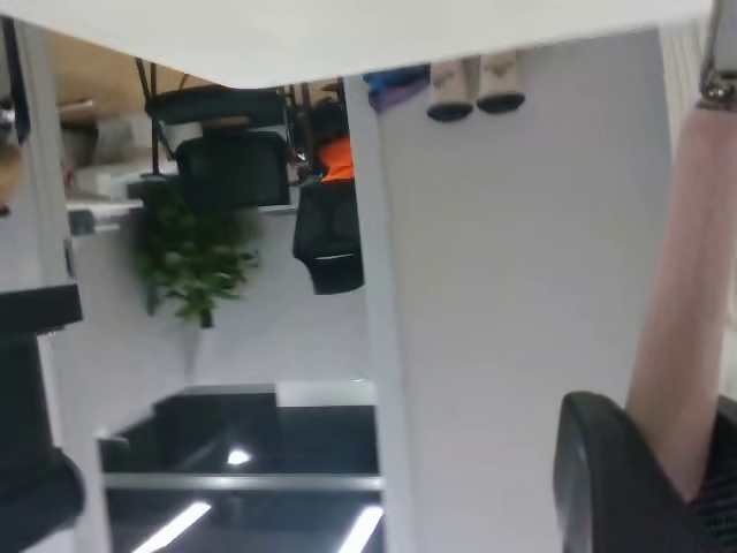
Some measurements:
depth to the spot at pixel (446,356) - 1.56 m
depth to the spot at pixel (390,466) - 1.67 m
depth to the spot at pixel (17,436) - 0.45 m
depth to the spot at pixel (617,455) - 0.10 m
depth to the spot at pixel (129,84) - 3.65 m
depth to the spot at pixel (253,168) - 2.81 m
